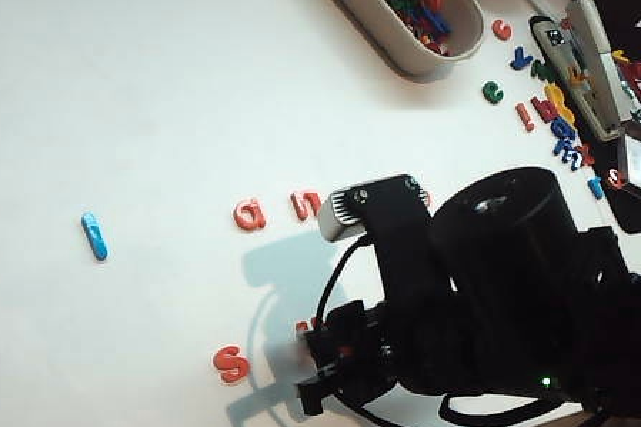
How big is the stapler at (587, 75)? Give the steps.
Actual size ≈ 13.9 cm
Endpoints: (568, 29), (614, 138)
Size in pixels = √((614 − 568)² + (138 − 29)²) = 118 px
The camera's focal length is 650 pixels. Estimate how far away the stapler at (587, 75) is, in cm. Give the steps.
Depth = focal length × actual size ÷ size in pixels = 650 × 13.9 ÷ 118 = 76.6 cm
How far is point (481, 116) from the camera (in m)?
0.66
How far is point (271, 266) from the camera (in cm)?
48.0
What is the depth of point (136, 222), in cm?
44.3
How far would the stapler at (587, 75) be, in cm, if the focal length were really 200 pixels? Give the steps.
Depth = focal length × actual size ÷ size in pixels = 200 × 13.9 ÷ 118 = 23.6 cm
